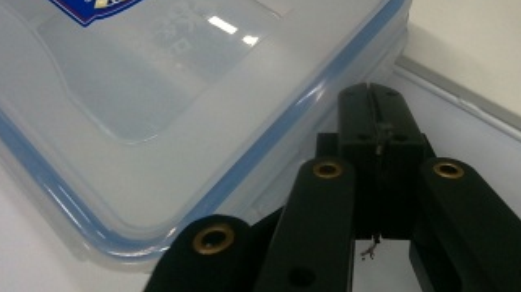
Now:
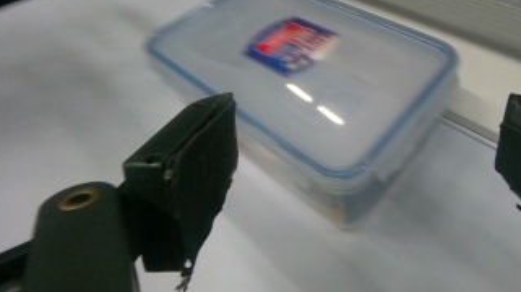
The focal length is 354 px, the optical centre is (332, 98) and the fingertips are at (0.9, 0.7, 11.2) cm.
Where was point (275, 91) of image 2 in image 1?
[58, 52]
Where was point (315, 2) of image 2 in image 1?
out of view
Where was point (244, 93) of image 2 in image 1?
[1, 56]
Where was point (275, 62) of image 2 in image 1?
out of view
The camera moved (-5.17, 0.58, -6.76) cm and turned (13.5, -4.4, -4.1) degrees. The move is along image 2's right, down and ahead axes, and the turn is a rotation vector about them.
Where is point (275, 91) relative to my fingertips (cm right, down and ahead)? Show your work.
In image 1: (58, 52)
Lens distortion: small
With the camera's turn undone = (58, 52) rotated by (-13.5, 4.4, 4.1) degrees = (102, 119)
Parallax in x = 102 − 275 = -173 px
Pixels from centre = 102 − 332 = -230 px
Depth = (focal length × move right − pixels from centre × move ahead) ÷ parallax = (354 × (-5.17) − (-230) × (-6.76)) ÷ (-173) = (-1830.18 − 1554.8) ÷ (-173) = -3384.98 ÷ (-173) = 19.6 cm
Right of the camera = (x − centre x) × depth ÷ focal length = (275 − 332) × 19.6 ÷ 354 = -3.2 cm
Down from the camera = (y − centre y) × depth ÷ focal length = (91 − 98) × 19.6 ÷ 354 = -0.4 cm
Offset = (right, down, depth) − fingertips = (-3.2, -0.4, 19.6) − (0.9, 0.7, 11.2) = (-4.1, -1.1, 8.4) cm
Is that point where the fingertips would close? no
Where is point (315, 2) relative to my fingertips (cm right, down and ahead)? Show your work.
In image 1: out of view, so can't triangulate
Depth ≈ 26.3 cm
Right of the camera = (x − centre x) × depth ÷ focal length = (315 − 332) × 26.3 ÷ 354 = -1.3 cm
Down from the camera = (y − centre y) × depth ÷ focal length = (2 − 98) × 26.3 ÷ 354 = -7.1 cm
Offset = (right, down, depth) − fingertips = (-1.3, -7.1, 26.3) − (0.9, 0.7, 11.2) = (-2.2, -7.8, 15.1) cm
Is that point where the fingertips would close? no
